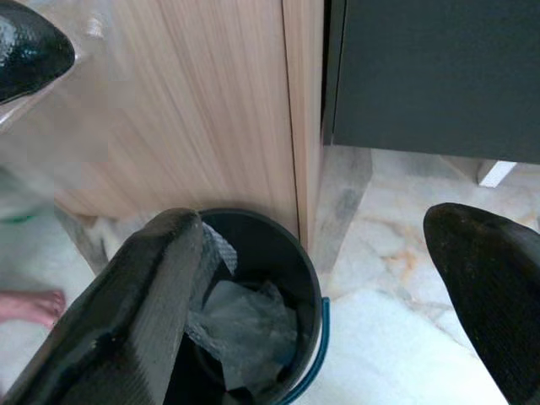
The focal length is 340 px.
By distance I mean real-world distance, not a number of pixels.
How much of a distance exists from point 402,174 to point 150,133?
603mm

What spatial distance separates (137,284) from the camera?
0.062 metres

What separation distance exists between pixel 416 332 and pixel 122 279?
71.4 centimetres

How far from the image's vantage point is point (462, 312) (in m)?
0.084

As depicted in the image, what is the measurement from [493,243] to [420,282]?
2.295 ft

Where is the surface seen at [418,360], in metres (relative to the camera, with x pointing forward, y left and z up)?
(0.636, -0.281, -0.304)

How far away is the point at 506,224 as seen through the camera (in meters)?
0.074

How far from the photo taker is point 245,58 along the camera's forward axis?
312 millimetres

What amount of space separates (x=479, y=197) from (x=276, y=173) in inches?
22.74

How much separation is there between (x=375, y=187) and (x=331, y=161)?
0.405 feet

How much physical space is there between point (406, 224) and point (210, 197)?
1.496 feet

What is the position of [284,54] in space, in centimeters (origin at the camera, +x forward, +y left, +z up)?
(30.2, -1.4, 12.7)

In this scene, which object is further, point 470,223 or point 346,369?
point 346,369

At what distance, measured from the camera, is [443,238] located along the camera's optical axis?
0.298ft

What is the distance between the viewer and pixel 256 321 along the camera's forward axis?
0.562 meters

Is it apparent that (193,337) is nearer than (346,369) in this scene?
Yes

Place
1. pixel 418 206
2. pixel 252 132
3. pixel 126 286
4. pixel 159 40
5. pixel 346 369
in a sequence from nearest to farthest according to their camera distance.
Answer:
1. pixel 126 286
2. pixel 159 40
3. pixel 252 132
4. pixel 346 369
5. pixel 418 206

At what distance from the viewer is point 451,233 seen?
0.086 m

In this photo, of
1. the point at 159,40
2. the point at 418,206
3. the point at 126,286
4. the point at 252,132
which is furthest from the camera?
the point at 418,206

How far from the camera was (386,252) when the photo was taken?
28.95 inches

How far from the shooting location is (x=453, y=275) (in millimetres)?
87

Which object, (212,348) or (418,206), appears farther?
(418,206)

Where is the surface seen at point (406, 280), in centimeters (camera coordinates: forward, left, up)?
(70.3, -28.4, -17.0)
